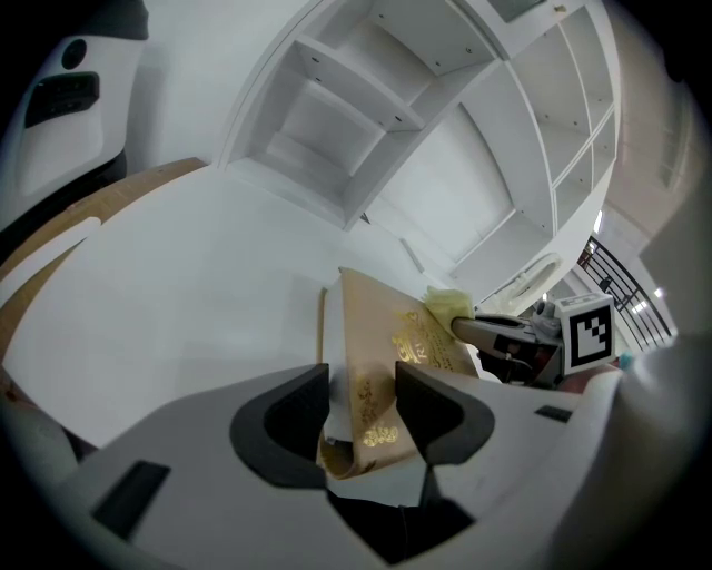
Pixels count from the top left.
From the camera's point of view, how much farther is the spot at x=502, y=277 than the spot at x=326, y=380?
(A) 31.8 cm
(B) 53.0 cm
B
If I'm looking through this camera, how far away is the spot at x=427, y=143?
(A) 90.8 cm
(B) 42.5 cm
B
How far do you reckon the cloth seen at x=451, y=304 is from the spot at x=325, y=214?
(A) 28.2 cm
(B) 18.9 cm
A
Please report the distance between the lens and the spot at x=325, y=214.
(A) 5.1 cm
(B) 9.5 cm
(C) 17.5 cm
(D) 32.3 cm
D
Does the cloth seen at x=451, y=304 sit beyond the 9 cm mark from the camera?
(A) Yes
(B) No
A
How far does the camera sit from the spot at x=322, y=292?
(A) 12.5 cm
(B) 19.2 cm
B
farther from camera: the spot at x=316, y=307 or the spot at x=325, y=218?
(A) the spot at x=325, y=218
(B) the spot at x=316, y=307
A
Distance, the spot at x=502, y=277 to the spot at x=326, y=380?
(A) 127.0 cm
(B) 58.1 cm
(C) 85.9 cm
C
